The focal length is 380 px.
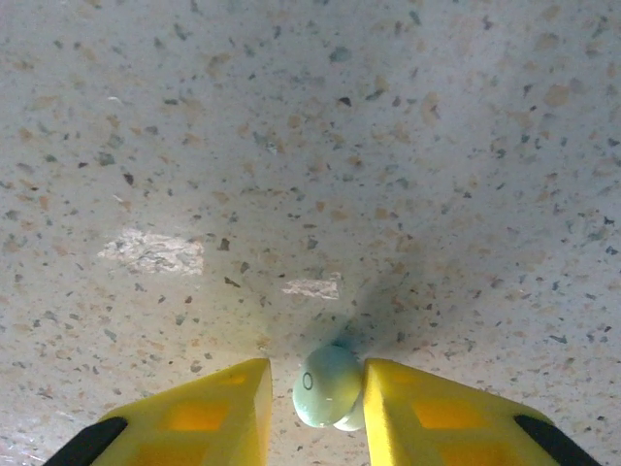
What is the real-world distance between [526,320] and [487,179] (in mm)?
42

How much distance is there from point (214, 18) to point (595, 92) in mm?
72

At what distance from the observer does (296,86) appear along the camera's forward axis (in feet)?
0.233

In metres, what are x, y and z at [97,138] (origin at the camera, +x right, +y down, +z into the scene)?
(-0.043, -0.020, 0.075)

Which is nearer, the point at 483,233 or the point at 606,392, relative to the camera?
the point at 483,233

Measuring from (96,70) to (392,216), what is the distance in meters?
0.065

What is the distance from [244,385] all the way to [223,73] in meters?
0.060

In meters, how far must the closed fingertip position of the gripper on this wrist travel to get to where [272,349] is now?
0.015

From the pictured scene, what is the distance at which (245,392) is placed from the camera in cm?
7.2

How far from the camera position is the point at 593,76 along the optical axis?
7.0cm

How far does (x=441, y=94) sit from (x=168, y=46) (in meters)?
0.051

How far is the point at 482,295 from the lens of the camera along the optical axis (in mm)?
92

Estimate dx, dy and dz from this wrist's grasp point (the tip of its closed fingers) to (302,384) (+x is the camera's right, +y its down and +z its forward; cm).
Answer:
(-0.4, 0.2, 0.0)

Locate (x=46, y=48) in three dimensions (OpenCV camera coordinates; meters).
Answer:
(-0.048, -0.034, 0.068)

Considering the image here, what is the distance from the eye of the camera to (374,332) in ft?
0.320

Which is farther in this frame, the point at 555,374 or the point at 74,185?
the point at 555,374

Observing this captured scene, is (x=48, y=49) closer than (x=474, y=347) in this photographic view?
Yes

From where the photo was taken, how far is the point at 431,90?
7.1 centimetres

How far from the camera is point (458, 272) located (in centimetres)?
8.9

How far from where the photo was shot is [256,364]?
0.279 ft

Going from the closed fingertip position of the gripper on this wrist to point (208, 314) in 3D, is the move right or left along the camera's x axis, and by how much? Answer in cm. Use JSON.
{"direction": "left", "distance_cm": 2.7}

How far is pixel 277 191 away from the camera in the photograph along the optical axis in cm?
8.0

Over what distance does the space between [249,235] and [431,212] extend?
4.0cm

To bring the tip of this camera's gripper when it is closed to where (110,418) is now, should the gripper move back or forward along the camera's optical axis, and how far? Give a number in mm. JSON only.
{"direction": "back", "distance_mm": 30}

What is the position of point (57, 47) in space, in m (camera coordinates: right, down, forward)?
(-0.046, -0.034, 0.068)
